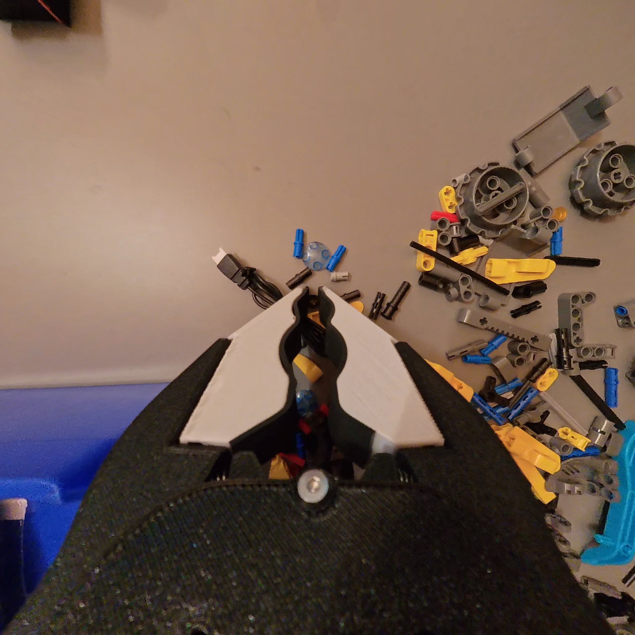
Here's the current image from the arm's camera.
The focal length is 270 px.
depth of the grey table near x=172, y=172
[millimetres] 149
Checking: how far is point x=240, y=196 from point x=27, y=294? [millimetres] 132
Is point x=481, y=404 more than 400 millimetres from where the picture was taken? no
Distance of point x=295, y=197 from the lens? [millimetres] 152
Roughly how far is the grey table near x=172, y=172 from point x=493, y=207 in the actual scene? [millimetres] 175
How far into the scene is point x=240, y=196, counting from the camera? [millimetres] 151
